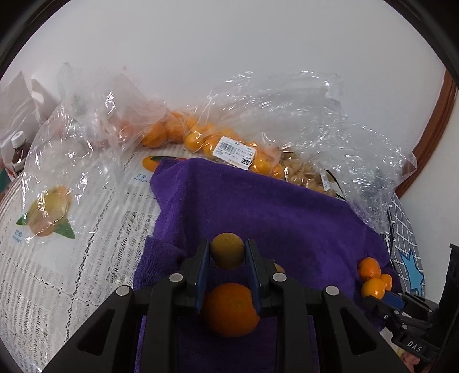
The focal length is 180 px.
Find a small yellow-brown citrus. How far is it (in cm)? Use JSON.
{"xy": [226, 252], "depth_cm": 11.2}
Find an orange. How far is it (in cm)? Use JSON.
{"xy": [229, 310], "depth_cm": 9.4}
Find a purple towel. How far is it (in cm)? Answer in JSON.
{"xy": [258, 207], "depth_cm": 21.3}
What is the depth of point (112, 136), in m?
0.160
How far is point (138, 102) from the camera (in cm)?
19.1
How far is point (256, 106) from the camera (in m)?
0.276
